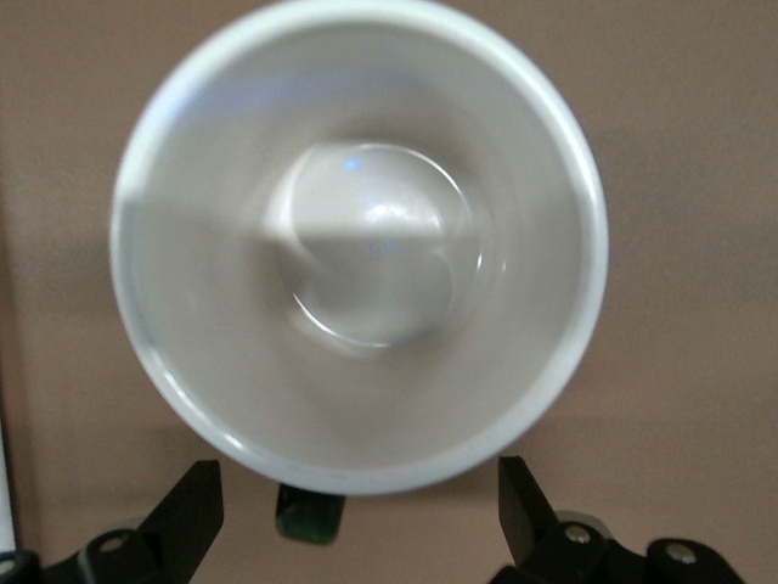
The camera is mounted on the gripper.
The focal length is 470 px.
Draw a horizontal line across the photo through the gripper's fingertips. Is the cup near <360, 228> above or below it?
above
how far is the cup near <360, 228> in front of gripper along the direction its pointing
13 mm
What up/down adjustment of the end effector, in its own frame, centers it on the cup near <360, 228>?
up 82 mm
